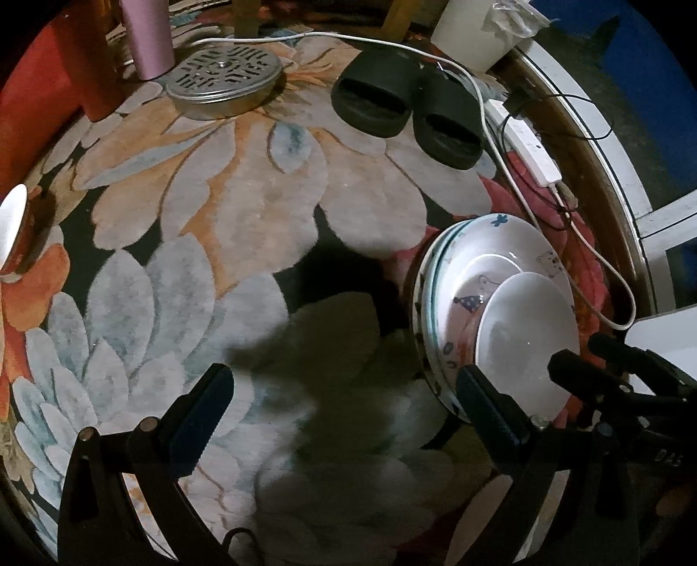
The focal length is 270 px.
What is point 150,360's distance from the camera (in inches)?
6.52

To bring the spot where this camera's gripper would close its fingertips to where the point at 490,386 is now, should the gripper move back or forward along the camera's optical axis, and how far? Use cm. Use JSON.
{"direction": "back", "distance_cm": 4.4}

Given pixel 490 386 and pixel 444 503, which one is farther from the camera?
pixel 444 503

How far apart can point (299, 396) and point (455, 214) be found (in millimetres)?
240

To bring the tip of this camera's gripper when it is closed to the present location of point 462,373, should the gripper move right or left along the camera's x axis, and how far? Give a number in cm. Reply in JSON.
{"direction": "right", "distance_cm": 4.9}

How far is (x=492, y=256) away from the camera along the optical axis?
0.739 feet

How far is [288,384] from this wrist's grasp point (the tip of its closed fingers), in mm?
84

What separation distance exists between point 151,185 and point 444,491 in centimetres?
41.0

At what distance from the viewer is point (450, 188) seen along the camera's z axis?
10.93 inches

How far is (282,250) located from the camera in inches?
8.37

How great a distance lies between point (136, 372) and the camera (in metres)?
0.16

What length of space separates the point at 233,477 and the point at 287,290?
16.3 centimetres

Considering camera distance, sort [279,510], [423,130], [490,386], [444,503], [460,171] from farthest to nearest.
1. [460,171]
2. [423,130]
3. [444,503]
4. [279,510]
5. [490,386]

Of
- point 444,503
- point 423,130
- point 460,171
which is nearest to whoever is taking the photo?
point 444,503

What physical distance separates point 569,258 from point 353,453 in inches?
16.81

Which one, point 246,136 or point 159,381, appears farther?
point 246,136

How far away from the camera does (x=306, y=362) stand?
199 millimetres

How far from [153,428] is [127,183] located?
0.25 metres

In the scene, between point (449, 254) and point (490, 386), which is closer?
point (490, 386)

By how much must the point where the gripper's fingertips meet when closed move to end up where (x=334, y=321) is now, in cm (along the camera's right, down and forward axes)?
(-1.0, -1.0, 8.1)

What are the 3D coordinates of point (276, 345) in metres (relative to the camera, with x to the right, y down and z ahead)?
(-0.054, 0.042, 0.196)

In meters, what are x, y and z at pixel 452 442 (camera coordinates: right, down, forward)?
(0.101, 0.146, 0.213)

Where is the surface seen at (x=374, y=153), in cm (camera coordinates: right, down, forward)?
(2.9, -14.7, 26.0)

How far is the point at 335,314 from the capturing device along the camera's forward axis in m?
0.21

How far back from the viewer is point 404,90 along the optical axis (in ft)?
0.80

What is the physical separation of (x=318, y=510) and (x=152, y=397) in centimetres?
16.6

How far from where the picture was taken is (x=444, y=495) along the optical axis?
192 mm
